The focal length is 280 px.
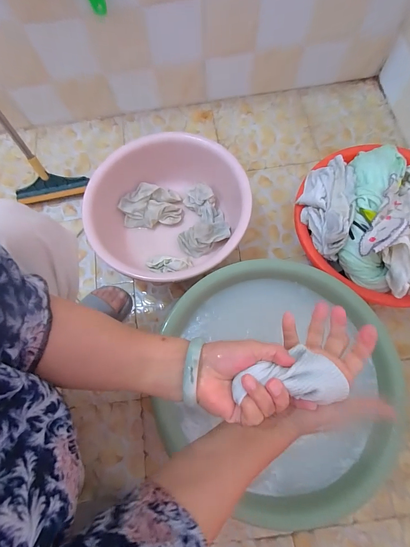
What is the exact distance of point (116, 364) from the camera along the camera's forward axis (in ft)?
0.96

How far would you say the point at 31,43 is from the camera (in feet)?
2.32

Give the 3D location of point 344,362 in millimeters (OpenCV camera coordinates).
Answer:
(168, 107, 335)

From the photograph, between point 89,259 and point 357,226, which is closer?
point 357,226

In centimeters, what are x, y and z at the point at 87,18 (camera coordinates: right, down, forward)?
(-27.9, -60.8, 66.6)

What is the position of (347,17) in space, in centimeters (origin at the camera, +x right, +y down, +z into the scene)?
(36.3, -65.3, 71.2)

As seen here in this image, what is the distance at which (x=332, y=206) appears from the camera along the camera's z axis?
1.946 ft

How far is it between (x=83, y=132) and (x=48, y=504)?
1.01 meters

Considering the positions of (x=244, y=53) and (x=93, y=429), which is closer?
(x=93, y=429)

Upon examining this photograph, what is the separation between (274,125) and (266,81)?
0.471 ft

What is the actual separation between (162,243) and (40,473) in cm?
62.2

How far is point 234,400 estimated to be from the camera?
29.5 cm

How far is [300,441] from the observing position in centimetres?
51.7

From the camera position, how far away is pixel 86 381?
291 mm

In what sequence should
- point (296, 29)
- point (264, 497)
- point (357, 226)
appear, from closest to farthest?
point (264, 497)
point (357, 226)
point (296, 29)

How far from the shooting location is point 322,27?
2.417 ft

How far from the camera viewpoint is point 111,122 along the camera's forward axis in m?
0.93

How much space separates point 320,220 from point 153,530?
1.896 feet

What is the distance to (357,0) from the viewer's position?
673 mm

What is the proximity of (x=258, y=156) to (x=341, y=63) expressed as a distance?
1.240 feet

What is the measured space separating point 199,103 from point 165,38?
0.750 ft

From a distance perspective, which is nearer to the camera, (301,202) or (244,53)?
(301,202)

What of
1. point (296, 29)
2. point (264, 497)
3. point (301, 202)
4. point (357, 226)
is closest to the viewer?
point (264, 497)
